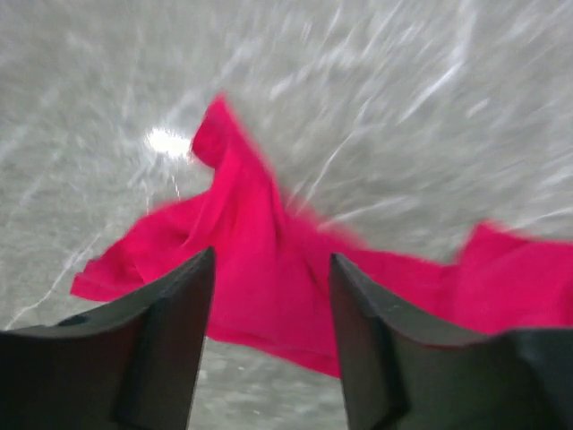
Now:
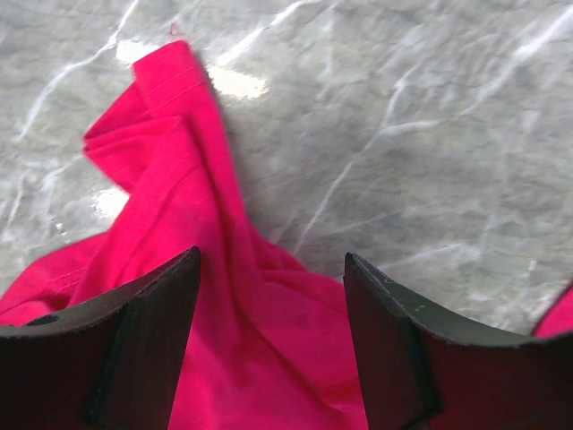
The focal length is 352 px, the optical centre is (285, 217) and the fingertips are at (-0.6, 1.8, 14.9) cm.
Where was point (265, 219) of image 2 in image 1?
[292, 177]
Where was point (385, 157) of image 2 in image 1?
[357, 145]
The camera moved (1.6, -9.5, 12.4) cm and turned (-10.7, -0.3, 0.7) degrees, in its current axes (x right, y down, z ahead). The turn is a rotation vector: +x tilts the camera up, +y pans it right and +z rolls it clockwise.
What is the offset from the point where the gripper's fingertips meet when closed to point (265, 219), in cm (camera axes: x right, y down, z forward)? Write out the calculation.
Same point in image 1: (292, 177)
Lens distortion: small
Corrected for the turn = (292, 177) rotated by (10.7, 0.3, -0.7) degrees = (293, 108)
Shift in y = 108 - 219 = -111 px
Pixels from centre = 108 - 217 = -109 px
Depth = (focal length × move down - pixels from centre × move ahead) / shift = (352 × (-9.5) - (-109) × 12.4) / (-111) = (-3344 - (-1351.6)) / (-111) = -1992.4 / (-111) = 17.9 cm
Right of the camera = (x - centre x) × depth / focal length = (265 - 285) × 17.9 / 352 = -1.0 cm
Down from the camera = (y - centre y) × depth / focal length = (219 - 217) × 17.9 / 352 = 0.1 cm
Offset = (right, down, depth) - fingertips = (-1.0, 0.1, 17.9) - (-0.6, 1.8, 14.9) = (-0.4, -1.7, 3.0) cm
Between the fingers? no
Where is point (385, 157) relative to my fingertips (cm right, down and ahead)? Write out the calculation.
Same point in image 1: (357, 145)
Lens distortion: small
Corrected for the turn = (357, 145) rotated by (10.7, 0.3, -0.7) degrees = (362, 72)
Shift in y = 72 - 157 = -85 px
Pixels from centre = 72 - 217 = -145 px
Depth = (focal length × move down - pixels from centre × move ahead) / shift = (352 × (-9.5) - (-145) × 12.4) / (-85) = (-3344 - (-1798)) / (-85) = -1546 / (-85) = 18.2 cm
Right of the camera = (x - centre x) × depth / focal length = (385 - 285) × 18.2 / 352 = 5.2 cm
Down from the camera = (y - centre y) × depth / focal length = (157 - 217) × 18.2 / 352 = -3.1 cm
Offset = (right, down, depth) - fingertips = (5.2, -3.1, 18.2) - (-0.6, 1.8, 14.9) = (5.8, -4.9, 3.3) cm
Between the fingers? no
